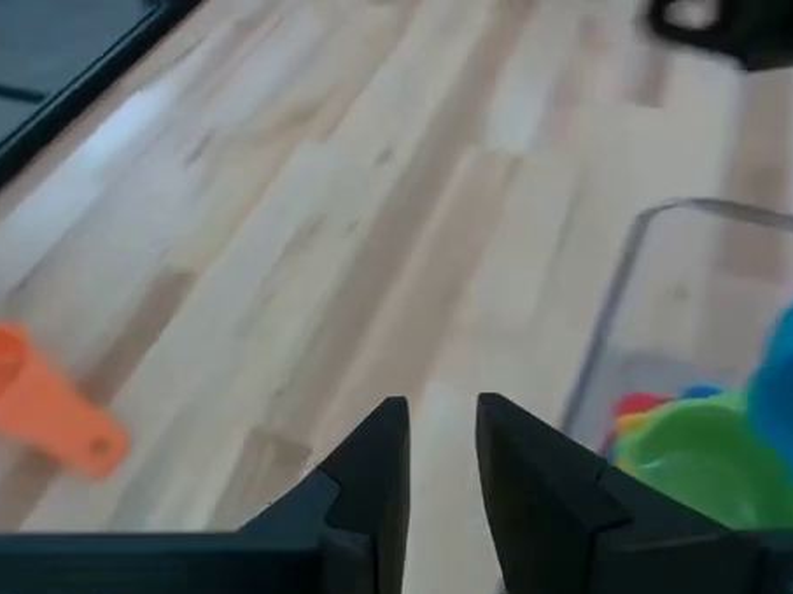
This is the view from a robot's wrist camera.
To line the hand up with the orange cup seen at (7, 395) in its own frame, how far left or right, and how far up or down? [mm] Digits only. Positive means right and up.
(-227, -92)
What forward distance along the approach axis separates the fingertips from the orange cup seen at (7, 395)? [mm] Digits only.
188
